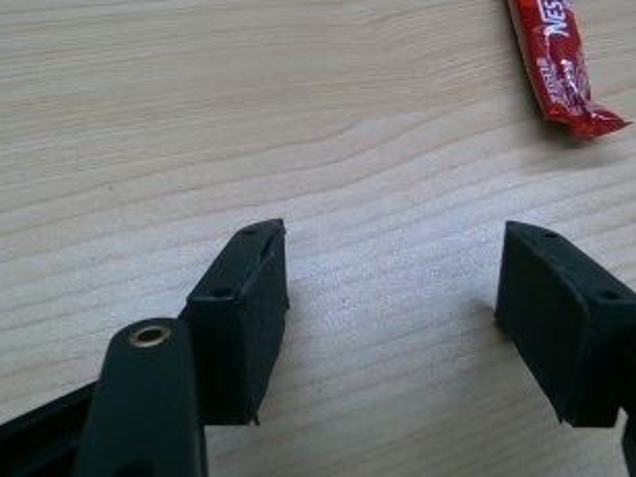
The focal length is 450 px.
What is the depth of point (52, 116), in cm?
14.2
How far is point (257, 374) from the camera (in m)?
0.075
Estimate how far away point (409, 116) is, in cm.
14.5
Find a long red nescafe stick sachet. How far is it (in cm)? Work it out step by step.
Position in the image: (542, 5)
Endpoints: (527, 70), (580, 47)
Size in pixels = sqrt((580 - 527)^2 + (70 - 47)^2) = 58 px
True size: about 1.8 cm
Distance = focal length * true size / size in pixels = 450 * 1.8 / 58 = 14.0 cm
